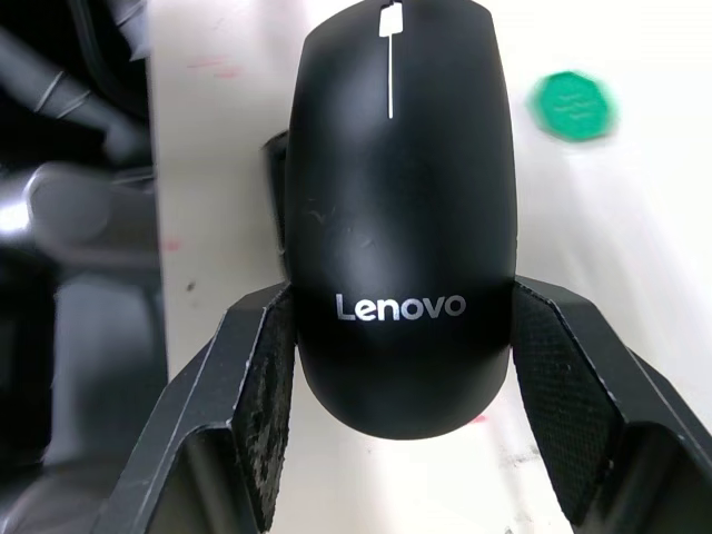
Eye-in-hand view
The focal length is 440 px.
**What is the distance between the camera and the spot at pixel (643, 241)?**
about 22.0 cm

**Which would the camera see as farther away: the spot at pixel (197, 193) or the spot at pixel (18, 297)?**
the spot at pixel (18, 297)

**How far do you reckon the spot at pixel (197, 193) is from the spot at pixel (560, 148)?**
about 19.9 cm

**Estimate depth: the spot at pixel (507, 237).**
about 9.4 cm

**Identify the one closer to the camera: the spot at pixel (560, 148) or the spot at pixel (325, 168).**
the spot at pixel (325, 168)

